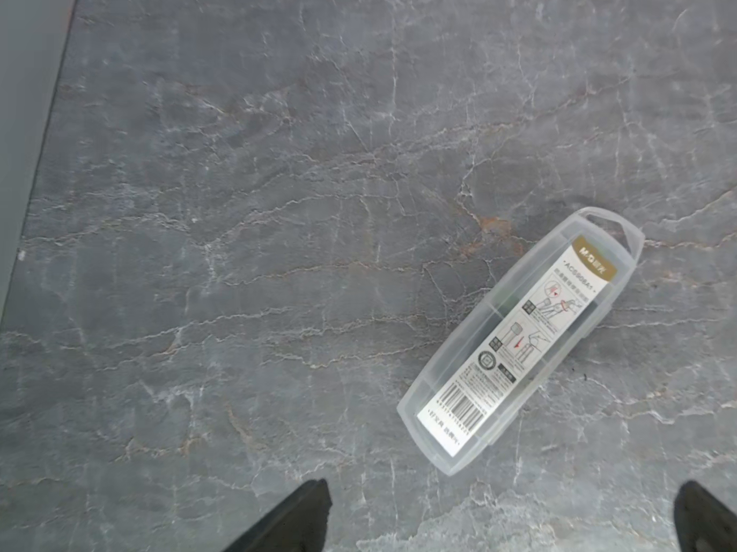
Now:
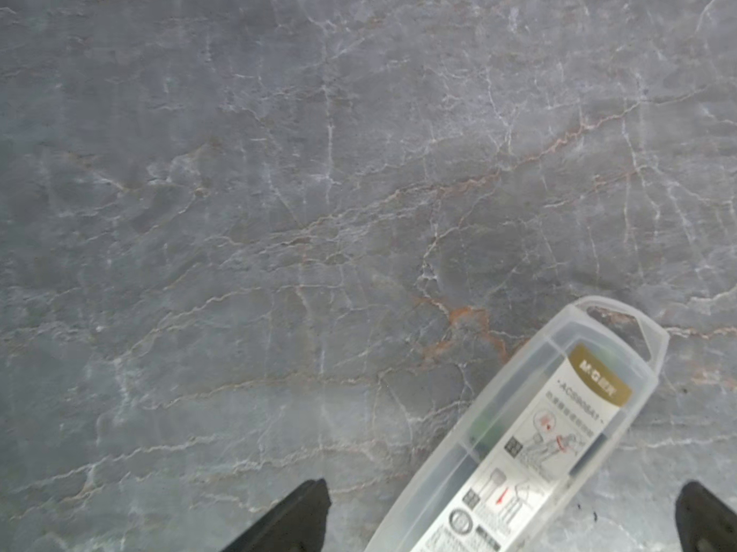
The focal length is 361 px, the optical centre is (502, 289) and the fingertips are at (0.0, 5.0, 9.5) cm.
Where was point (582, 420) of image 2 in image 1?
[580, 289]
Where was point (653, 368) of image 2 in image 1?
[633, 258]
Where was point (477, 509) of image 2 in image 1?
[499, 351]
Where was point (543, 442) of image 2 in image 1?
[550, 305]
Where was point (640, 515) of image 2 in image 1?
[619, 377]
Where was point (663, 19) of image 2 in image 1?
[649, 20]
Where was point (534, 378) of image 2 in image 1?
[546, 259]
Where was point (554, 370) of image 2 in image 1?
[561, 254]
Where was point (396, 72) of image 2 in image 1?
[449, 42]
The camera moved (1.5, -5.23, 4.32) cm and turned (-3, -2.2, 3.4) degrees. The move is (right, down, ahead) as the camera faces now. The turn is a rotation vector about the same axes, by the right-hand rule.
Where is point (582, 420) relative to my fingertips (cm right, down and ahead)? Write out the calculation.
Same point in image 1: (580, 289)
Lens distortion: small
With the camera's turn undone = (580, 289) rotated by (3, 2.2, -3.4) degrees = (594, 265)
Parallax in y = 265 − 420 = -155 px
Pixels from centre = 265 − 289 = -24 px
Depth = (focal length × move down − pixels from centre × move ahead) ÷ parallax = (361 × (-5.23) − (-24) × 4.32) ÷ (-155) = (-1888.03 − (-103.68)) ÷ (-155) = -1784.35 ÷ (-155) = 11.5 cm
Right of the camera ≈ 2.5 cm
Down from the camera ≈ 3.9 cm
Offset = (right, down, depth) − fingertips = (2.5, 3.9, 11.5) − (0.0, 5.0, 9.5) = (2.5, -1.1, 2.0) cm
Between the fingers? no
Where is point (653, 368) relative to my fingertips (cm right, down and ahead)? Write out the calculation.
Same point in image 1: (633, 258)
Lens distortion: small
With the camera's turn undone = (633, 258) rotated by (3, 2.2, -3.4) degrees = (647, 230)
Parallax in y = 230 − 368 = -138 px
Pixels from centre = 230 − 289 = -59 px
Depth = (focal length × move down − pixels from centre × move ahead) ÷ parallax = (361 × (-5.23) − (-59) × 4.32) ÷ (-138) = (-1888.03 − (-254.88)) ÷ (-138) = -1633.15 ÷ (-138) = 11.8 cm
Right of the camera = (x − centre x) × depth ÷ focal length = (653 − 502) × 11.8 ÷ 361 = 4.9 cm
Down from the camera = (y − centre y) × depth ÷ focal length = (368 − 289) × 11.8 ÷ 361 = 2.6 cm
Offset = (right, down, depth) − fingertips = (4.9, 2.6, 11.8) − (0.0, 5.0, 9.5) = (4.9, -2.4, 2.3) cm
Between the fingers? no
